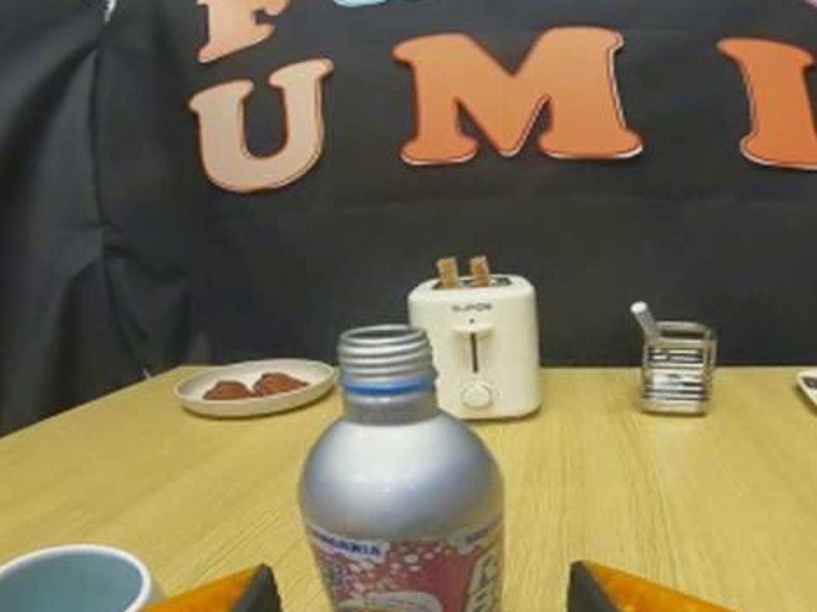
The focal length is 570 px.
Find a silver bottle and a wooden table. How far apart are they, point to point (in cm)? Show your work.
Silver bottle: pixel (403, 532), depth ≈ 16.8 cm
Wooden table: pixel (809, 551), depth ≈ 28.2 cm
Gap in the image plane ≈ 28.0 cm
Depth gap = 28.2 - 16.8 = 11.4 cm
Total distance = sqrt(gap in the image plane^2 + depth gap^2) = sqrt(28.0^2 + 11.4^2) = 30.2 cm
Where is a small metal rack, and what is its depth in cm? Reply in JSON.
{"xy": [676, 364], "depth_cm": 58.1}
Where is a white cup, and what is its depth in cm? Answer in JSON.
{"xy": [62, 593], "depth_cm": 18.6}
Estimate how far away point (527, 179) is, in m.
0.855
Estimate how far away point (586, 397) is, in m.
0.683
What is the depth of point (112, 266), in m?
1.127
